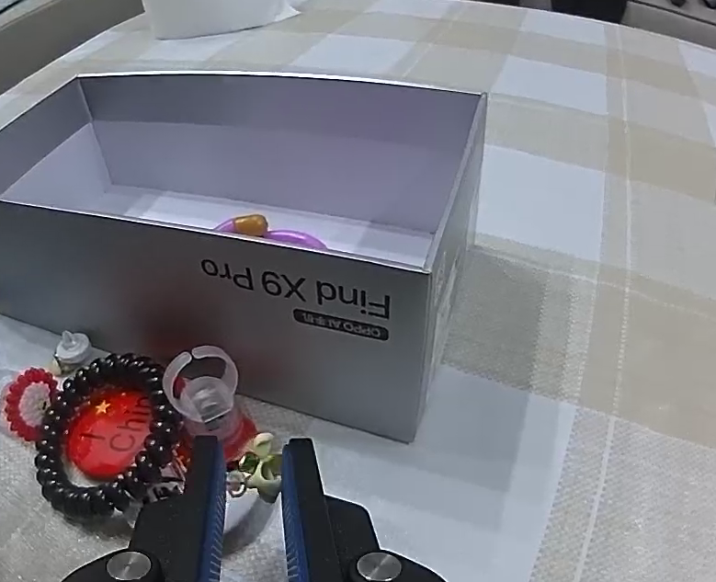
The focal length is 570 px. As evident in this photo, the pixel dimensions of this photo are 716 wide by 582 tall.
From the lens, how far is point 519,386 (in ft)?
0.565

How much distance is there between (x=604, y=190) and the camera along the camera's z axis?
0.252 m

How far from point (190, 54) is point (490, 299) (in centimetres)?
33.6

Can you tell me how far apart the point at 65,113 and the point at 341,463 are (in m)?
0.192

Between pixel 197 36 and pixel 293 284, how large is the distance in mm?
411

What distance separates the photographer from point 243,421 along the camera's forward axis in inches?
5.98

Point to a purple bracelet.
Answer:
(260, 229)

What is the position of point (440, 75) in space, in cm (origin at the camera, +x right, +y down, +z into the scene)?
(5.8, -14.0, 35.2)

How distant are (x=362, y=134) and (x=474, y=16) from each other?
337 millimetres

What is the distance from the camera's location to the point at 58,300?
0.178 metres

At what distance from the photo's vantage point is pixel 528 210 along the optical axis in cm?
24.1

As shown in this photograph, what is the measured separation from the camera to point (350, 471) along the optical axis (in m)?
0.152

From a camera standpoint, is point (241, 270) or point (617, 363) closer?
point (241, 270)

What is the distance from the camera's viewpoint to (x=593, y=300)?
0.200 metres

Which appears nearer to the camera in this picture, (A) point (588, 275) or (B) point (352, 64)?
(A) point (588, 275)

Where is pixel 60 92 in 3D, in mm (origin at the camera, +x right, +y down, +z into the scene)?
(-128, -90, 214)

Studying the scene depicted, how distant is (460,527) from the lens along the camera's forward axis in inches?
5.47

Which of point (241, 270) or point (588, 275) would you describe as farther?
point (588, 275)
